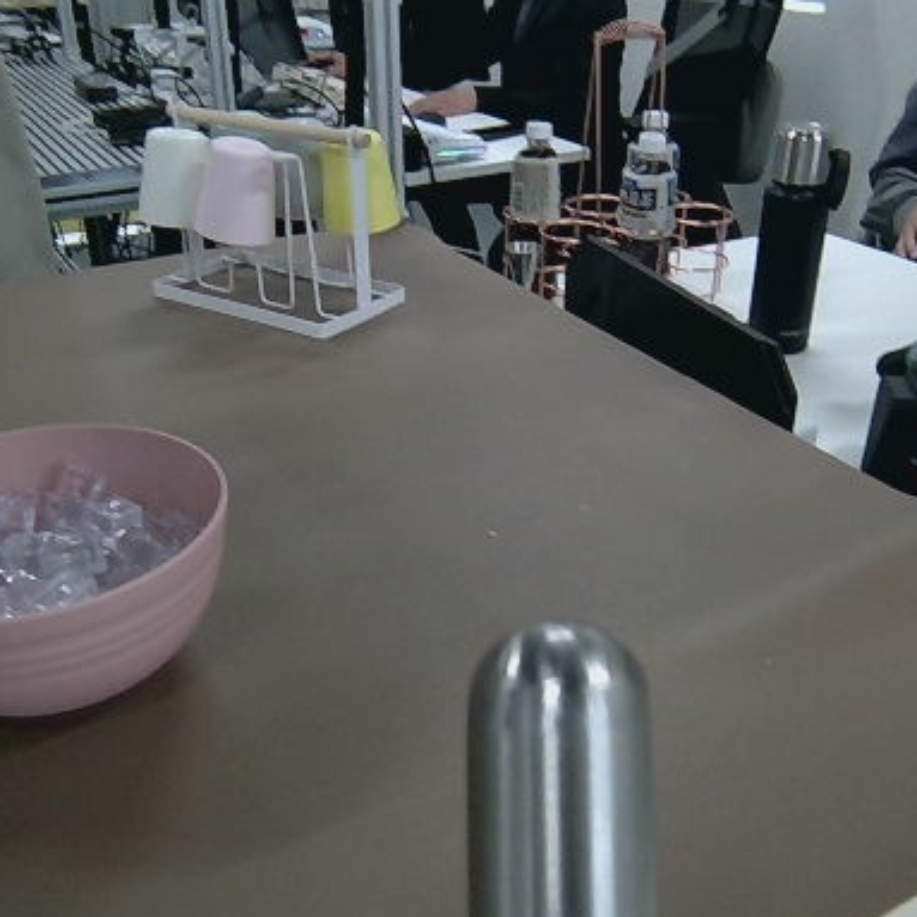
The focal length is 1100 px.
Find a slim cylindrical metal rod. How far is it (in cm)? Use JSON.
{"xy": [563, 879], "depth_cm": 12.2}
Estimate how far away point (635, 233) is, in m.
1.297
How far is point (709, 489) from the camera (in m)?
0.781
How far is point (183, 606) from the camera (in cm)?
54.8
